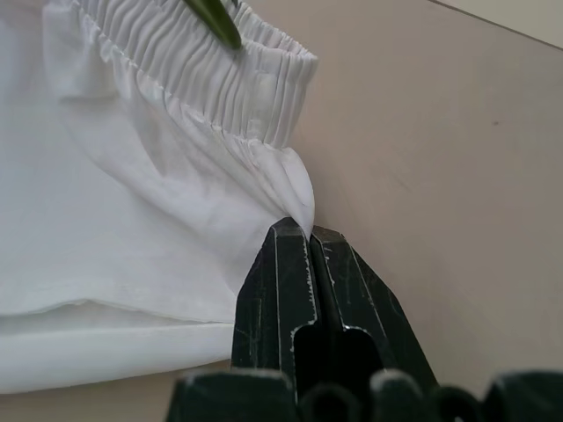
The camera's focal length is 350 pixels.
- depth to point x=296, y=243 (mm): 74
- point x=261, y=175 / point x=405, y=323 distance (mm): 53
- depth of point x=208, y=109 (mm): 102
- 3D distance between point x=208, y=109 and point x=57, y=338 (mm): 100
- measured distance point x=296, y=243 to point x=63, y=345 (mm): 104
